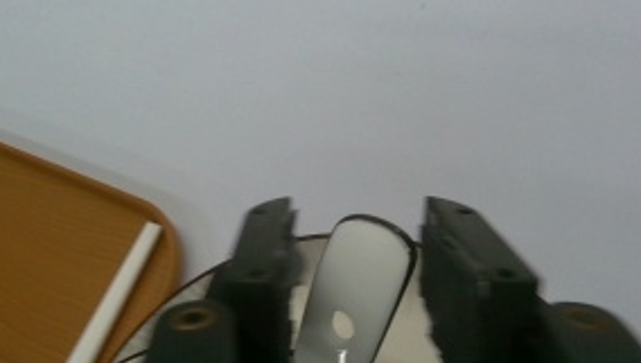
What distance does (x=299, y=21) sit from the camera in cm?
25.4

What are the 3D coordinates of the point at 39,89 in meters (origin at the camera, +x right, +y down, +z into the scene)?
(-0.168, -0.055, 0.294)

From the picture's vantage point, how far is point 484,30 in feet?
0.715

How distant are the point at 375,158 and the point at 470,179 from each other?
0.128 ft

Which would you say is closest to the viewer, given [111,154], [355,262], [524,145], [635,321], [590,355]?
[590,355]

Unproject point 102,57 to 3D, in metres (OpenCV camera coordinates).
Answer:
(-0.127, -0.072, 0.290)

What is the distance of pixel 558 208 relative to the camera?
0.569ft

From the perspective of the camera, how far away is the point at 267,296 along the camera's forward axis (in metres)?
0.074

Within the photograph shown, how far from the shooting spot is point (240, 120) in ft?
0.774

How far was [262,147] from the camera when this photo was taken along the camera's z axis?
22.5 cm

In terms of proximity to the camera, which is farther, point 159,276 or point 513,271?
point 159,276

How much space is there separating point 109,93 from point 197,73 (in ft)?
0.180

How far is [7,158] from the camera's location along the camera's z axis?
26.9cm

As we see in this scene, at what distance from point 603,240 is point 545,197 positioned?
24mm

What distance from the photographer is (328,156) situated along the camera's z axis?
0.212m

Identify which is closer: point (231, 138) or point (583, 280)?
point (583, 280)

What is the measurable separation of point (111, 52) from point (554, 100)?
9.35 inches
